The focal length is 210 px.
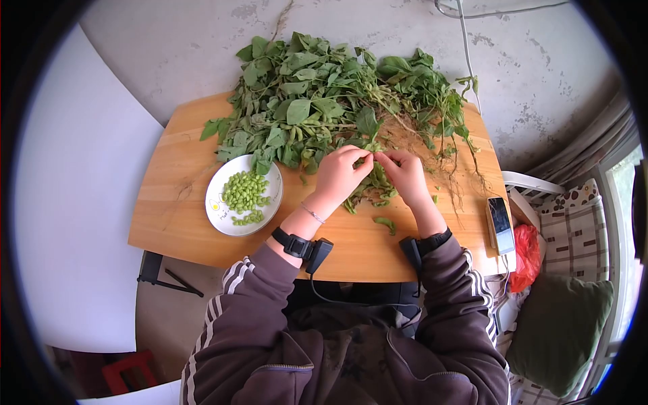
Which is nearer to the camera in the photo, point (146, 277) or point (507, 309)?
point (507, 309)

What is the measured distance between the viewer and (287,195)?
1.505 ft

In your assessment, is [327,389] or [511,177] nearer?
[327,389]

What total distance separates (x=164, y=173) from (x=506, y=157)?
1.536m

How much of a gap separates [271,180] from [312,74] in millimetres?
255

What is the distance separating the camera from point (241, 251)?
0.432 meters

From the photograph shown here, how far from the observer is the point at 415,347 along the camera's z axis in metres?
0.269

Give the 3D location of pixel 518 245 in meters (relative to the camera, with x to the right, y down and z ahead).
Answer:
(0.842, 0.153, 0.647)

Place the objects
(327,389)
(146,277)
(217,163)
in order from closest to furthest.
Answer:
(327,389), (217,163), (146,277)

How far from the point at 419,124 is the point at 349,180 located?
0.317 metres

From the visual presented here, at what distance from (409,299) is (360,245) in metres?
0.274

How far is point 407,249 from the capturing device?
1.242 ft

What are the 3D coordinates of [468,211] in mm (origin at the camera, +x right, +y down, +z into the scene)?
(339, -2, 440)

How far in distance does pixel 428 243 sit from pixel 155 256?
3.983 feet

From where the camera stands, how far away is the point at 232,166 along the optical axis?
0.478 m

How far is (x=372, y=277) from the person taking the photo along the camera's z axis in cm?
40.3

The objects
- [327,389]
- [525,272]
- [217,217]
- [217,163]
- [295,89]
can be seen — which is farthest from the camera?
[525,272]

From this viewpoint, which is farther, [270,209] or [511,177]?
[511,177]

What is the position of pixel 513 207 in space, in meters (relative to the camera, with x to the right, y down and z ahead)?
(0.797, -0.022, 0.654)

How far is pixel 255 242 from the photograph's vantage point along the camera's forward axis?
436 mm

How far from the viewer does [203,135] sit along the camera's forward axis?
0.538 m

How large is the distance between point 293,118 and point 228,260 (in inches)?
14.29

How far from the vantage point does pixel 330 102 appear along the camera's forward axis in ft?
1.399
